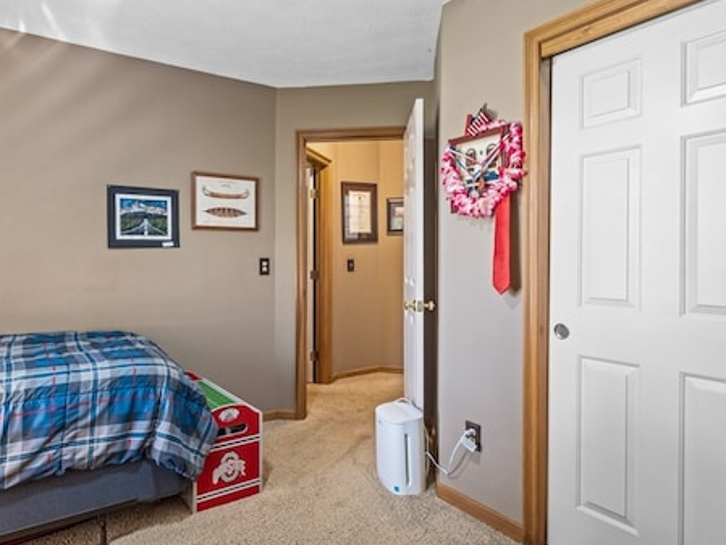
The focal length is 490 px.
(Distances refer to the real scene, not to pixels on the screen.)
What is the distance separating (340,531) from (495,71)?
2.05 m

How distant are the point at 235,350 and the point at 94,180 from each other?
1391mm

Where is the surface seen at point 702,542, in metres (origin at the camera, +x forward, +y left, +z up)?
(1.63, -1.04, -0.84)

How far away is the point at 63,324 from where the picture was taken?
2.61 metres

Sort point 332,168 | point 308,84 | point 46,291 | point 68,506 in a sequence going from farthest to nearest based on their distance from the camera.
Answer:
point 332,168 → point 308,84 → point 46,291 → point 68,506

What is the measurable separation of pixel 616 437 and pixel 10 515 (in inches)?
86.3

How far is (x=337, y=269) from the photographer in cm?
459

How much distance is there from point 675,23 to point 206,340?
2.78m

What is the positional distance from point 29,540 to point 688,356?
2512mm

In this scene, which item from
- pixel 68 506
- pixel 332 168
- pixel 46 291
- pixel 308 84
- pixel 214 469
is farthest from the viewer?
pixel 332 168

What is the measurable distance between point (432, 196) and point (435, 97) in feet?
1.95

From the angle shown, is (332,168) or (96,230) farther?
(332,168)

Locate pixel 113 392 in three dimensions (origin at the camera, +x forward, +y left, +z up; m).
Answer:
(1.81, 0.97, -0.47)

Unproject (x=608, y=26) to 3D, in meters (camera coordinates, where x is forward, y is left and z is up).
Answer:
(1.76, -0.82, 0.84)

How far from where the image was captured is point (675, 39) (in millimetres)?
1633

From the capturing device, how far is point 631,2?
169 cm

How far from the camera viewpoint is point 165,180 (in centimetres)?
295

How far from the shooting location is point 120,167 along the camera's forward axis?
2.78 m

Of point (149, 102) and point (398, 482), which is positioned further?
point (149, 102)

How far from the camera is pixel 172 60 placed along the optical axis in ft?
9.46

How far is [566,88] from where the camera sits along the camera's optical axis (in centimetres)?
192

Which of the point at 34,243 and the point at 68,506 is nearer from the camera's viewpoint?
the point at 68,506

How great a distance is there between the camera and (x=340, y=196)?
4594 millimetres
